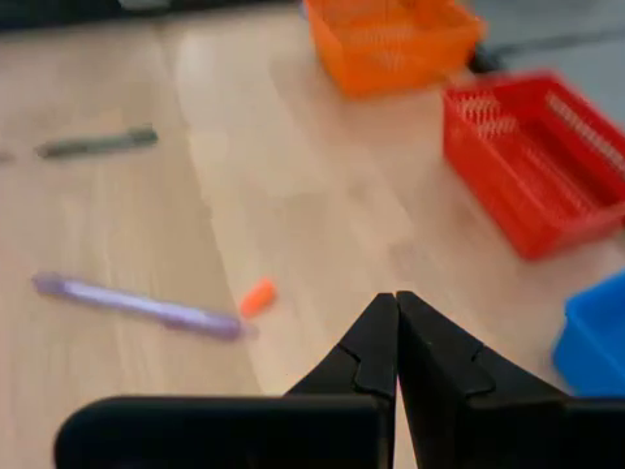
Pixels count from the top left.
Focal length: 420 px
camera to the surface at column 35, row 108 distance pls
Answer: 38.8 centimeters
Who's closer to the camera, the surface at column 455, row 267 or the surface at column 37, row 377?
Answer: the surface at column 37, row 377
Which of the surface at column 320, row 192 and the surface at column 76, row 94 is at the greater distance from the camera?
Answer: the surface at column 76, row 94
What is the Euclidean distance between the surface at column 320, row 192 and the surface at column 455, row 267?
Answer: 11.6 centimeters
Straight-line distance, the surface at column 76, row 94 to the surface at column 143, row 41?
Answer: 10.3 centimeters
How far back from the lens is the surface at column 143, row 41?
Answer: 46.0 centimeters
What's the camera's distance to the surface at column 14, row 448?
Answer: 22.3 centimeters
